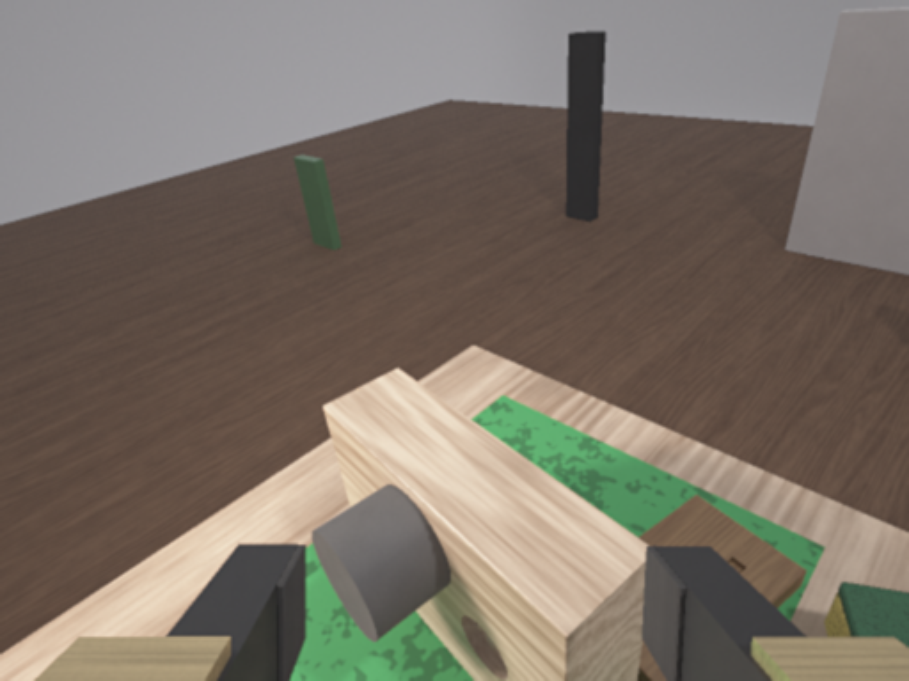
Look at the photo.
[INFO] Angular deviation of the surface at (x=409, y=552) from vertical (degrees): 43 deg
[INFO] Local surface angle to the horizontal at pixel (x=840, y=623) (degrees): 89 deg
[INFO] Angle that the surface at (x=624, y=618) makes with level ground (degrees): 90 deg
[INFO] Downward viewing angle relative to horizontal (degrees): 32 deg
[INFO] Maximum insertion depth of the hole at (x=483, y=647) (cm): 0.7 centimetres
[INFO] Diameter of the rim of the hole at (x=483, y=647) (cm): 2.9 centimetres
